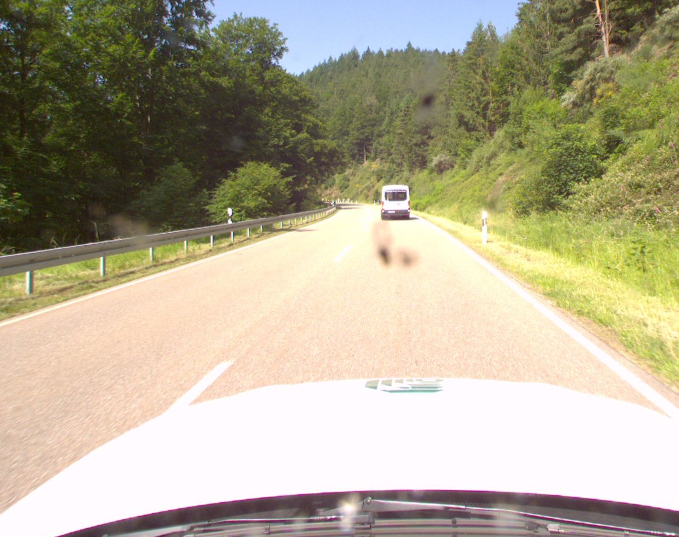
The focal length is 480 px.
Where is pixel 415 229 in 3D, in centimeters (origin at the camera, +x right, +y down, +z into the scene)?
(382, -189, 2343)

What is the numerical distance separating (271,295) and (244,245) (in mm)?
9803

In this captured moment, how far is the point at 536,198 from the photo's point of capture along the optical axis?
21.1m

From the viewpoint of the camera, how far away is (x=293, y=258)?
1309 cm

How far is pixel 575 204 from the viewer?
17670mm

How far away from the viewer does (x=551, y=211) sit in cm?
1863

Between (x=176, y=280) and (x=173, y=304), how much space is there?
2.37 metres

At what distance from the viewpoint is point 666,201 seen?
12997mm

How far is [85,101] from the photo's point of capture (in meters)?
39.0

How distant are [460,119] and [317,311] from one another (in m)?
64.3

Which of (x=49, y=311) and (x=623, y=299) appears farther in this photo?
(x=49, y=311)

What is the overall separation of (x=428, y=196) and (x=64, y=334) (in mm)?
59342

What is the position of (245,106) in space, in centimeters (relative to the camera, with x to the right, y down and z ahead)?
(-1088, -1906, 5692)

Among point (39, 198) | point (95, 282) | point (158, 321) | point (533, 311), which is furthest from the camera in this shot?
point (39, 198)

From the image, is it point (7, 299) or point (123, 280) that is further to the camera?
point (123, 280)

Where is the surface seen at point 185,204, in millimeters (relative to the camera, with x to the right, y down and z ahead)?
(-6255, -2683, 20789)

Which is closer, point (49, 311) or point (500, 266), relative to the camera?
point (49, 311)

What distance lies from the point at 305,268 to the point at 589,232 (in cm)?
863

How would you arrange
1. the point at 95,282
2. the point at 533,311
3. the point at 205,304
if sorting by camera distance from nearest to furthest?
the point at 533,311, the point at 205,304, the point at 95,282

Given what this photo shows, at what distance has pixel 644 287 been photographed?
7588 millimetres

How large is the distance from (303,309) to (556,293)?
3.87m

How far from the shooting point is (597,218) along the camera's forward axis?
15.0 meters

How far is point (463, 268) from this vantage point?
10.3 m
